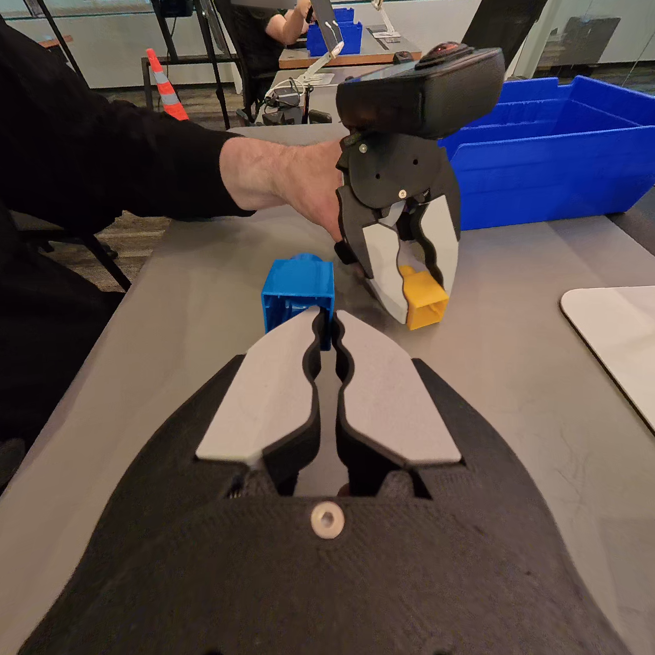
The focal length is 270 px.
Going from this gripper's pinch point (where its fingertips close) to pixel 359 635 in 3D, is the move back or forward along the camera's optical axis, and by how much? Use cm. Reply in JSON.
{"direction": "back", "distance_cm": 10.7}

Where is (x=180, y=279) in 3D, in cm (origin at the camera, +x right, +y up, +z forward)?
(-16.2, 5.3, 30.3)

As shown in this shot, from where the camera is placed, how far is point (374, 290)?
23.2 cm

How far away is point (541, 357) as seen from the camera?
22.8 centimetres

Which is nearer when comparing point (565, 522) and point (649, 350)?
point (565, 522)

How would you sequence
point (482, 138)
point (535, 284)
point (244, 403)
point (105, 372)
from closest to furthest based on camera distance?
point (244, 403), point (105, 372), point (535, 284), point (482, 138)

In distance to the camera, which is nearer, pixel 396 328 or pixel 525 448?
pixel 525 448

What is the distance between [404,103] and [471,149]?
0.17m

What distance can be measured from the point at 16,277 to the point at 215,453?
0.27 meters

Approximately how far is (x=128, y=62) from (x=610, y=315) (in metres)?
5.82

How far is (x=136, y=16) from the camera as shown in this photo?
134.80 inches

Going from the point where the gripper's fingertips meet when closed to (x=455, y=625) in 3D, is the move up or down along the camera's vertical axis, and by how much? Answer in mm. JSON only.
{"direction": "down", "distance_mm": 50}

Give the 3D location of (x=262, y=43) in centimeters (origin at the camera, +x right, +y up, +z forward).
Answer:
(-39.5, 171.6, 166.0)

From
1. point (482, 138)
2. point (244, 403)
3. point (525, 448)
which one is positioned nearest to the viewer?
point (244, 403)

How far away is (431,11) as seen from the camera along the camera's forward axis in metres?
3.53

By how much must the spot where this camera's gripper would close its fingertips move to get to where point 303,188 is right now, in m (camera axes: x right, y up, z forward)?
(-0.022, 0.116, 0.099)

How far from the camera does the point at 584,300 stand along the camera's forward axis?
261 mm

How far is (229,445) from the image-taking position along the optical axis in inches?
2.64

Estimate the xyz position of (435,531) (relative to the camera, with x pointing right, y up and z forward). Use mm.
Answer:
(19, -36, 49)

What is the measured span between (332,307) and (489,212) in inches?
12.01

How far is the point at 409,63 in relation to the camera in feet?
0.49

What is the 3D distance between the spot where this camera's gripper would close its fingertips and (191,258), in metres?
0.26

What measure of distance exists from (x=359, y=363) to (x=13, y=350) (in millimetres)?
251

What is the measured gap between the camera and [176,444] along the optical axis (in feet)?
0.22

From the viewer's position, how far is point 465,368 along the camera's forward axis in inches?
8.80

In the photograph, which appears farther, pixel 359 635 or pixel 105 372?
pixel 105 372

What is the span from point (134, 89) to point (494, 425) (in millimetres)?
5964
